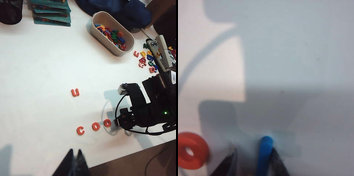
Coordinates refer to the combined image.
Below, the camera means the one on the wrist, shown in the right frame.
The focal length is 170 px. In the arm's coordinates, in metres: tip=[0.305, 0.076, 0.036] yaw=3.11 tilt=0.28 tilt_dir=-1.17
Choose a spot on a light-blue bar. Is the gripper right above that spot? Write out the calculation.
Light-blue bar: at (265, 154)
Going straight down, the gripper lands at: (256, 145)
Error right in the image ≈ 0.007 m
Error up in the image ≈ -0.002 m
Image right, in the arm's axes = (cos(yaw), sin(yaw)) = (cos(3.11), sin(3.11)) = (-1.000, 0.032)
Image up, in the arm's axes = (-sin(yaw), cos(yaw)) = (-0.032, -1.000)
Move = error right · image right + error up · image up = 0.007 · (-1.000, 0.032) + (-0.002) · (-0.032, -1.000) = (-0.007, 0.002) m
New position = tip + move = (0.305, 0.076) + (-0.007, 0.002) = (0.298, 0.078) m
Distance to move = √((-0.007)² + 0.002²) = 0.007 m
Lined up (within 0.02 m)? 0.007 < 0.02, so yes
